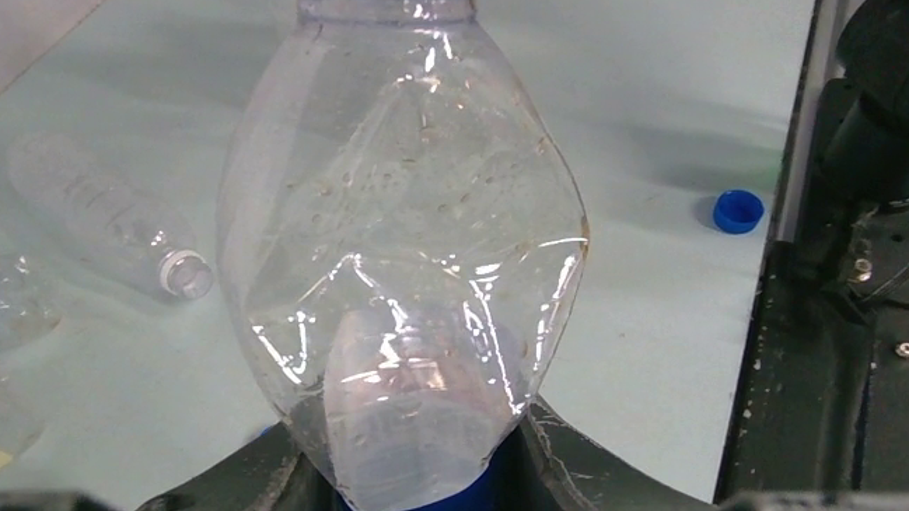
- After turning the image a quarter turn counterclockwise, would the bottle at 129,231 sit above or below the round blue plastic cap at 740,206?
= below
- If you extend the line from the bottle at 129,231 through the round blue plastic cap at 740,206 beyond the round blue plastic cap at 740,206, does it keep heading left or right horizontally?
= right
